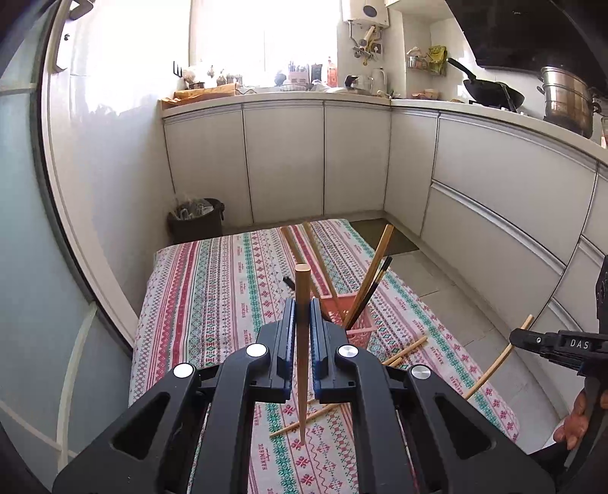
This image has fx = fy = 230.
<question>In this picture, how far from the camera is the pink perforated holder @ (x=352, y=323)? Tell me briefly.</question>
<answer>It's 0.330 meters away.</answer>
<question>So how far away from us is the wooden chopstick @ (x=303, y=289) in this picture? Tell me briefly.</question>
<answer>Depth: 0.114 meters.</answer>
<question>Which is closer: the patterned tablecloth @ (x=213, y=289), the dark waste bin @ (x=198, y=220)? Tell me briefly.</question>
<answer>Looks like the patterned tablecloth.</answer>
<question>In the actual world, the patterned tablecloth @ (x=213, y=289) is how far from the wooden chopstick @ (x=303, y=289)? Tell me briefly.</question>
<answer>It's about 0.445 meters.</answer>
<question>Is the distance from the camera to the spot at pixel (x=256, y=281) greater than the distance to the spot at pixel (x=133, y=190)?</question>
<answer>No.</answer>
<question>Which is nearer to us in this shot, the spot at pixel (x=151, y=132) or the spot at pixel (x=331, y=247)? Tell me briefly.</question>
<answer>The spot at pixel (x=331, y=247) sits closer.</answer>
